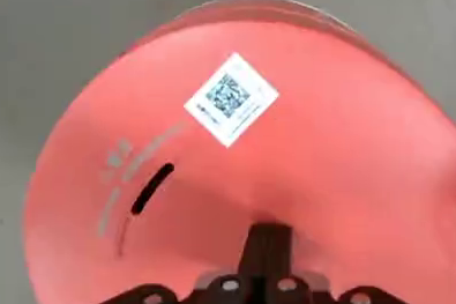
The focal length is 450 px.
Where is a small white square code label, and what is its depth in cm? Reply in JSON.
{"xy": [231, 97], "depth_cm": 14.5}
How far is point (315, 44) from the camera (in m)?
0.142
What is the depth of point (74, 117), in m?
0.146
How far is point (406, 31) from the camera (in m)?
0.330
